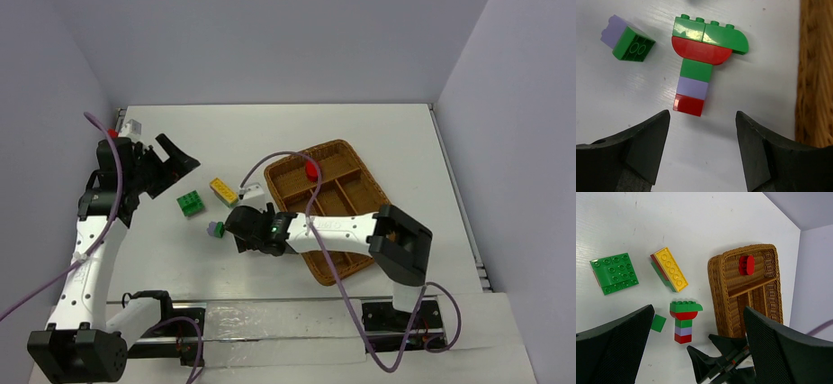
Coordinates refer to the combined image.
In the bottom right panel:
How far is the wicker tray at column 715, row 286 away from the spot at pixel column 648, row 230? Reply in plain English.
~220 mm
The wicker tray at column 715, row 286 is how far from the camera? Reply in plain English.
About 442 mm from the camera.
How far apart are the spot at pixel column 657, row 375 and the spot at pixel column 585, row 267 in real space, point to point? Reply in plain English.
Straight line: 284 mm.
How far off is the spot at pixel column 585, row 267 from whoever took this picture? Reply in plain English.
About 280 mm.
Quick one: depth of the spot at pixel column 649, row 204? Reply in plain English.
344 mm.
